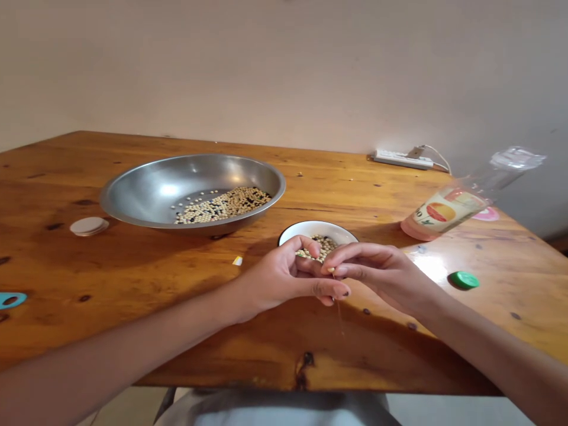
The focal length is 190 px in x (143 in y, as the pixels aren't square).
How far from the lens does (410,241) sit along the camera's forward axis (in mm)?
324

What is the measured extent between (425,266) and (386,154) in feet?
1.562

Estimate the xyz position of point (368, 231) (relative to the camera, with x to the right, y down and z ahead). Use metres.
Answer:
(0.151, 0.044, 0.330)

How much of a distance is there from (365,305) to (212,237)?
24.4 centimetres

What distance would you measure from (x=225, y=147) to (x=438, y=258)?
641 millimetres

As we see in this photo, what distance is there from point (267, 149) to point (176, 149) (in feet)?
0.872

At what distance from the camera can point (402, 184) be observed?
479 mm

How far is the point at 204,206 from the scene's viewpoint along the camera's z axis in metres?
0.346

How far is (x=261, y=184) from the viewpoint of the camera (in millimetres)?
347

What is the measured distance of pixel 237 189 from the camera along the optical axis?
0.389m

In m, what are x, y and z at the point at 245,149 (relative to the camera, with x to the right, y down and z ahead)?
(-0.121, -0.268, 0.593)

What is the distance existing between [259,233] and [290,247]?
0.131 meters

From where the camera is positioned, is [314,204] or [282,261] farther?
[314,204]

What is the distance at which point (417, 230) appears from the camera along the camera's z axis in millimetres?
315

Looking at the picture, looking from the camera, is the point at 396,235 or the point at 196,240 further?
the point at 396,235

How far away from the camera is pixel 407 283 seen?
0.513 ft

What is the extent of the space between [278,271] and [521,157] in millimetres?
319

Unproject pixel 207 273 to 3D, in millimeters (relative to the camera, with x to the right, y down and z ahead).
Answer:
(-100, 104, 243)

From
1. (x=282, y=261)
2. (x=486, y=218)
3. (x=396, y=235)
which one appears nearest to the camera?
(x=282, y=261)

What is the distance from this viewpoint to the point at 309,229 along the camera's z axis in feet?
0.919

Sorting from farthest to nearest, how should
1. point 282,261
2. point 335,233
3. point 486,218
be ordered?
point 486,218 → point 335,233 → point 282,261

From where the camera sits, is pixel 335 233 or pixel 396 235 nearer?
pixel 335 233

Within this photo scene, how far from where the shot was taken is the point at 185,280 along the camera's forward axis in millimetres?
234
